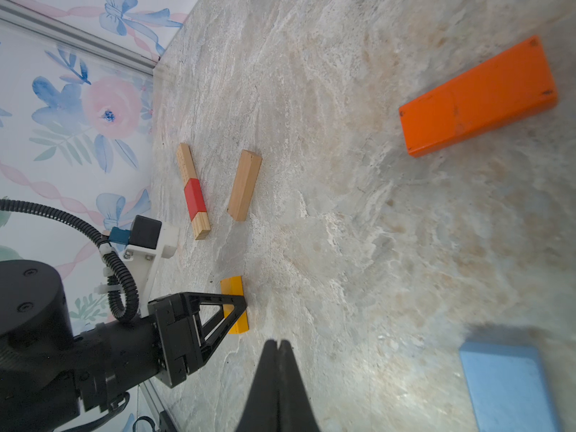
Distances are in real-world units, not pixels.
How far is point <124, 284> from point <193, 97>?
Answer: around 32.5 centimetres
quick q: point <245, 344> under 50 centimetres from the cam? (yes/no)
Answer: yes
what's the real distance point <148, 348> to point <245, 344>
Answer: around 11.5 centimetres
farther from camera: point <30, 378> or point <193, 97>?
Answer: point <193, 97>
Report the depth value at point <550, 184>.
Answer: around 12.0 centimetres
